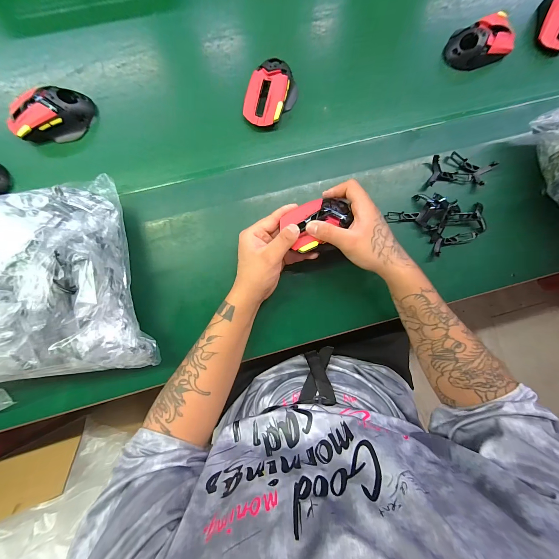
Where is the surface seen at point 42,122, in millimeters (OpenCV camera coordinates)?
(-342, -226, 375)

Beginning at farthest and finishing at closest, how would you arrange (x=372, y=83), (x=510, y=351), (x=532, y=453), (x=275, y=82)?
1. (x=510, y=351)
2. (x=372, y=83)
3. (x=275, y=82)
4. (x=532, y=453)

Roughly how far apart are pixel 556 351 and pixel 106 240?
5.526 ft

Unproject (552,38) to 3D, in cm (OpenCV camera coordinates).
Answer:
(46.0, -40.6, 43.8)

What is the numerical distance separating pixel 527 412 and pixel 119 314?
1.643ft

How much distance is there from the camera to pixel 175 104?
0.421m

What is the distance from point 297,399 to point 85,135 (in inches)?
21.25

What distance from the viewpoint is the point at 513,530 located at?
7.63 inches

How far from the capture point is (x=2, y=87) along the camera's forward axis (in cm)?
39.2

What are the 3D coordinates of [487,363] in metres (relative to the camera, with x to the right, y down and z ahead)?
(0.262, 0.106, 0.327)

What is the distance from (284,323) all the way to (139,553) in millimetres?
289

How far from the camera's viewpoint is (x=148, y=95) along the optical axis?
1.373ft

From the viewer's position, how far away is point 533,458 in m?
0.246

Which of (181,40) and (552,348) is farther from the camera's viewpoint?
(552,348)

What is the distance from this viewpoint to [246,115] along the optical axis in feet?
1.352

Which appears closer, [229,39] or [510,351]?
[229,39]

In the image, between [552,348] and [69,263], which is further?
[552,348]

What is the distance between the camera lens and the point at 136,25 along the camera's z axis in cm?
41.5

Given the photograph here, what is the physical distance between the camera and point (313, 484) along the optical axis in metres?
0.270

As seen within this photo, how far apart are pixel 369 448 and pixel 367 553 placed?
3.84 inches

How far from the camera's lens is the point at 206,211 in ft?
1.353

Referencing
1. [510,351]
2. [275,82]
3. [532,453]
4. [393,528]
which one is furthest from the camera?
[510,351]

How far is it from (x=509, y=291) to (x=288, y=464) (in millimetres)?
1294
